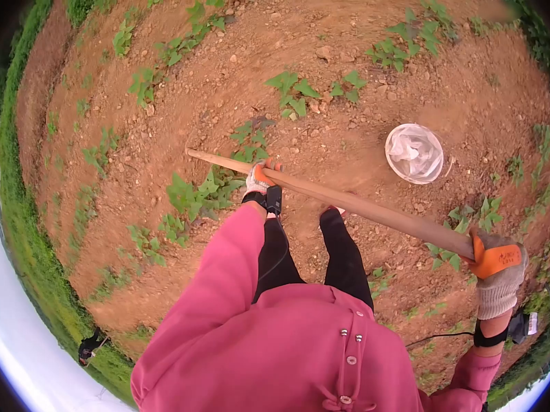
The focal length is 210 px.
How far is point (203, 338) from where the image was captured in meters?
0.169

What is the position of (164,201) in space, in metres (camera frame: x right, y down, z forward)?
(-0.750, -0.031, 1.293)

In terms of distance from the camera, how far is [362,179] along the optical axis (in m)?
1.033

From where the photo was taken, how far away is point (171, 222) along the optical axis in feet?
3.591

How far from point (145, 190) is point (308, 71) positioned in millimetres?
1312

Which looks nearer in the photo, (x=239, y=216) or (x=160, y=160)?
(x=239, y=216)

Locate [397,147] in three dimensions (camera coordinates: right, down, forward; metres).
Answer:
(0.498, -0.240, 0.735)

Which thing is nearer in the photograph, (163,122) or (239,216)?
(239,216)

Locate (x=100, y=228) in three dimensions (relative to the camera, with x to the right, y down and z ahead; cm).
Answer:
(-169.3, 21.9, 151.2)

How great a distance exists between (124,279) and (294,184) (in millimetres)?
2003

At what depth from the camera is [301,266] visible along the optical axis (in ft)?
3.852

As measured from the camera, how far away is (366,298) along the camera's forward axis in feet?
1.761

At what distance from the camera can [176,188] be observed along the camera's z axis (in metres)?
0.928

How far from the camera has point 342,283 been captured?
0.606 m

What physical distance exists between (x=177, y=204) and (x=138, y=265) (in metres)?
0.928

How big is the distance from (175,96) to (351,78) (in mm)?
934

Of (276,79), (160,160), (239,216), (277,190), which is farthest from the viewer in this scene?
(160,160)

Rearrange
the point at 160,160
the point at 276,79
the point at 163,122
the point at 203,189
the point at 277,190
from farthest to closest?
1. the point at 160,160
2. the point at 163,122
3. the point at 203,189
4. the point at 276,79
5. the point at 277,190

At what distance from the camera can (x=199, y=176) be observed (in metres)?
1.094

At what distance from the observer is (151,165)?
1.210 metres

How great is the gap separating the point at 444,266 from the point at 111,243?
2.866 metres

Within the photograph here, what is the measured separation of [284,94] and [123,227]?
167.1cm

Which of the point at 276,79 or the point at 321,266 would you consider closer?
the point at 276,79
